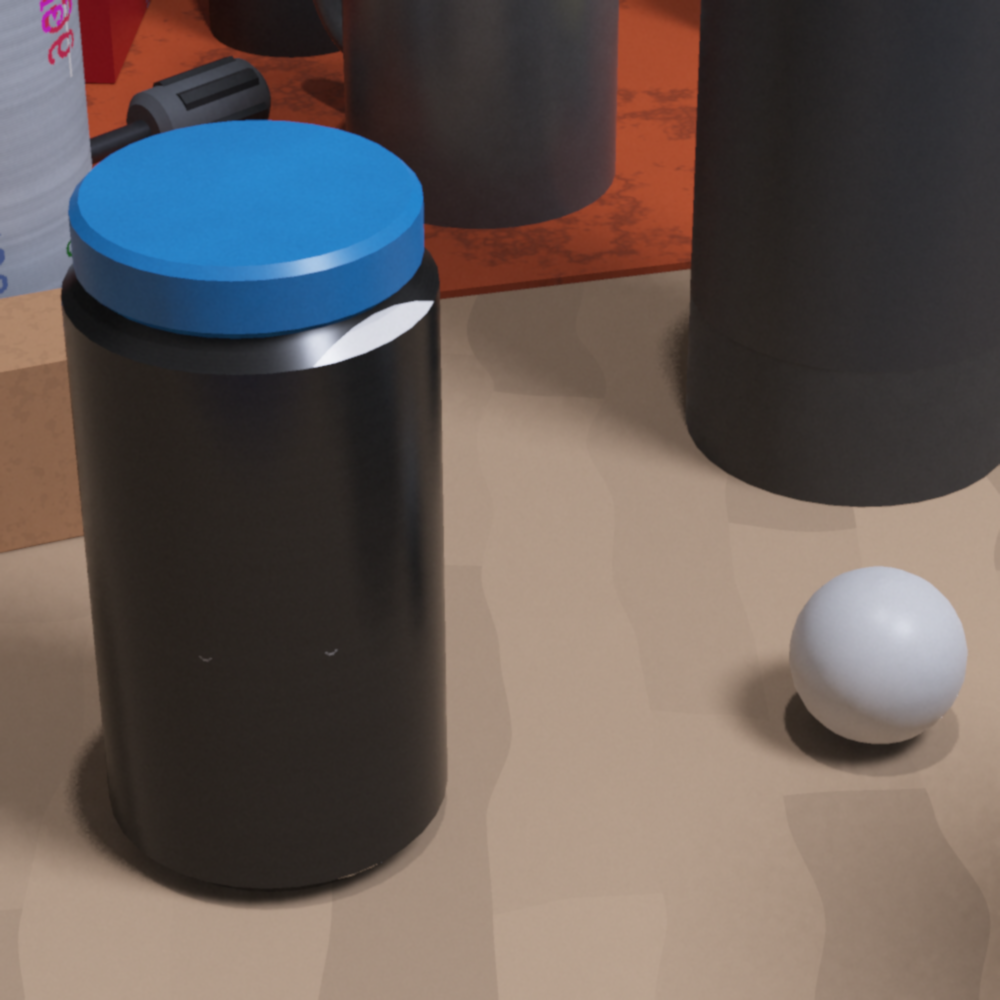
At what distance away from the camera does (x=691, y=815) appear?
612mm

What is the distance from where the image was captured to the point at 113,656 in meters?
0.57

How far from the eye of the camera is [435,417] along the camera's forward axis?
555 mm

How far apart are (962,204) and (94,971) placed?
0.28 meters

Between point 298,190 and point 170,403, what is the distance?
5.0cm

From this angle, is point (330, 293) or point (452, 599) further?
point (452, 599)

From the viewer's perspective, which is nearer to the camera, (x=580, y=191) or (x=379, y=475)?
(x=379, y=475)

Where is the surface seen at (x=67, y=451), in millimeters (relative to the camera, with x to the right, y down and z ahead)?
(-107, -12, 694)

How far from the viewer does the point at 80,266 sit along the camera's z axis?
0.53 meters

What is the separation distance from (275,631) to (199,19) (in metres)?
0.49

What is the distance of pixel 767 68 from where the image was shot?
66.7 cm

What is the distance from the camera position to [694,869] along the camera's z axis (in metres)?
0.60

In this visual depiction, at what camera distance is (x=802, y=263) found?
68.7 cm

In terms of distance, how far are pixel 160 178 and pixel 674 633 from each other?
0.19 metres

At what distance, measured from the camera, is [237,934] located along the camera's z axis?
1.901 feet

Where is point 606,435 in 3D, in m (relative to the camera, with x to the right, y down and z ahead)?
(0.029, -0.017, 0.751)

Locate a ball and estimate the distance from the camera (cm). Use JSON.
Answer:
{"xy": [878, 655], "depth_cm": 60.9}

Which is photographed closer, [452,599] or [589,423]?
[452,599]
